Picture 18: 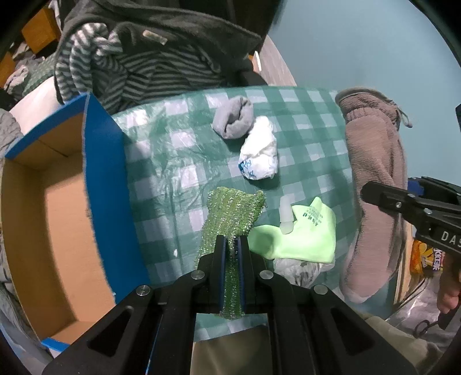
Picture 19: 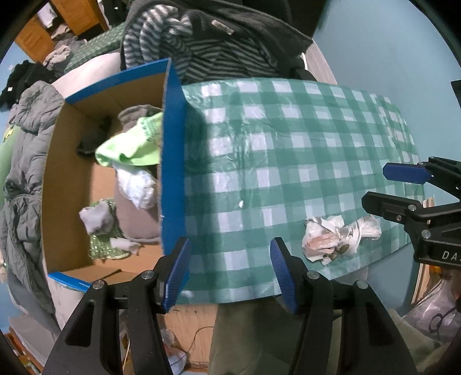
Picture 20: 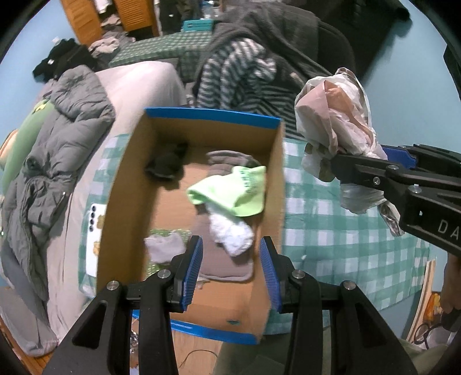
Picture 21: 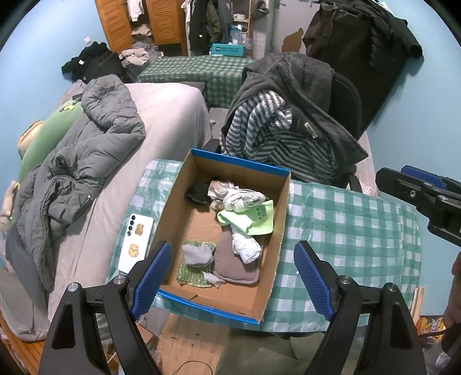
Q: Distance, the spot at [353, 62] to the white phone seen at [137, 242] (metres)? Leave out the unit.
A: 1.195
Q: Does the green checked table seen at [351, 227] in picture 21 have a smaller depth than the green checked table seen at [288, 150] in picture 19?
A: nope
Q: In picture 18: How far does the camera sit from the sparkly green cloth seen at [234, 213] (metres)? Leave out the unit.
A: 0.140
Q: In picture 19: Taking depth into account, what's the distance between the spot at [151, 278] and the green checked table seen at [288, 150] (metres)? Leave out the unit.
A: 0.267
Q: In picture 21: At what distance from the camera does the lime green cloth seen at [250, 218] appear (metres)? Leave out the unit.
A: 0.370
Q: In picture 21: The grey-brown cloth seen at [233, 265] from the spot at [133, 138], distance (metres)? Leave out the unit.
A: 0.778
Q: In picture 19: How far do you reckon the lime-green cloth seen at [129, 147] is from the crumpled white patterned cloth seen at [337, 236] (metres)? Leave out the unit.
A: 0.321
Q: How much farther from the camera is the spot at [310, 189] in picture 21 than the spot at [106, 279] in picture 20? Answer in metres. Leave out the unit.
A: 0.275
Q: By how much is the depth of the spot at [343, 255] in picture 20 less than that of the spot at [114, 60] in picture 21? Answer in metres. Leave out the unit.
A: 0.921
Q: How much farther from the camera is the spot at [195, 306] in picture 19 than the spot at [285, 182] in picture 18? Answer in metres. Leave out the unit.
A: 0.633
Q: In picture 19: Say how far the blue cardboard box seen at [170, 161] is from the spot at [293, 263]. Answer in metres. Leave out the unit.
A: 0.163
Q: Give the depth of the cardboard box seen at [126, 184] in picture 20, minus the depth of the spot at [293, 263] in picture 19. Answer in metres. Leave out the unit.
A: 0.155
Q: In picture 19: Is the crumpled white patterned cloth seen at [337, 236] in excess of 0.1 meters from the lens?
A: yep
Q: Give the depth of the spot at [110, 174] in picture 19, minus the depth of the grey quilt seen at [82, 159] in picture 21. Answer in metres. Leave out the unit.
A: -0.439
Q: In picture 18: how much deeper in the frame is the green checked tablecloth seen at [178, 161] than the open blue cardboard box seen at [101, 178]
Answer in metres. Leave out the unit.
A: 0.098
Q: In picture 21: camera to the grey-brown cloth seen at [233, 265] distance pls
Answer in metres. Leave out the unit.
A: 0.360
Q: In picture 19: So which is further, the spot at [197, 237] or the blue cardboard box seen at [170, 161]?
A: spot at [197, 237]
